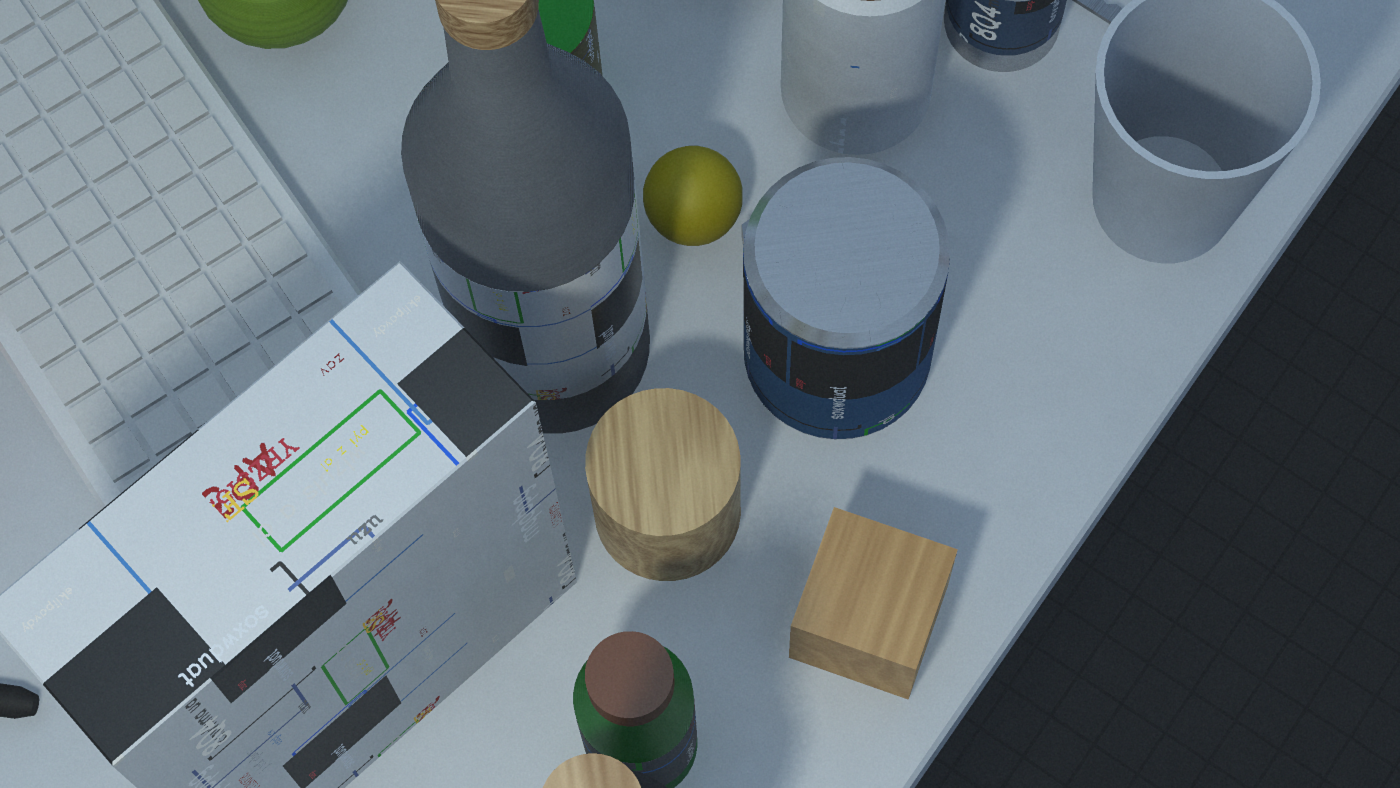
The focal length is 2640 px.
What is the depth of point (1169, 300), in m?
1.05
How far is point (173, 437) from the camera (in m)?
1.02
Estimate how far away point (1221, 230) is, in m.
1.03
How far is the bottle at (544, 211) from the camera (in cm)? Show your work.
Physical size ≈ 7.4 cm
Endpoints: (419, 225), (636, 202)
Apparent size = √((636 - 419)² + (225 - 202)²) = 218 px
Distance = focal length × physical size / apparent size = 2640 × 7.4 / 218 = 89.6 cm
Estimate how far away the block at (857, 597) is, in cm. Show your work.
Physical size ≈ 4.9 cm
Endpoints: (807, 580), (933, 624)
Apparent size = √((933 - 807)² + (624 - 580)²) = 133 px
Distance = focal length × physical size / apparent size = 2640 × 4.9 / 133 = 97.3 cm
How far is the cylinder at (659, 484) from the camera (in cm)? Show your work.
Physical size ≈ 5.6 cm
Endpoints: (588, 484), (740, 484)
Apparent size = 740 - 588 = 152 px
Distance = focal length × physical size / apparent size = 2640 × 5.6 / 152 = 97.3 cm
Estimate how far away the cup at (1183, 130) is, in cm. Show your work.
Physical size ≈ 7.6 cm
Endpoints: (1094, 128), (1304, 134)
Apparent size = √((1304 - 1094)² + (134 - 128)²) = 210 px
Distance = focal length × physical size / apparent size = 2640 × 7.6 / 210 = 95.5 cm
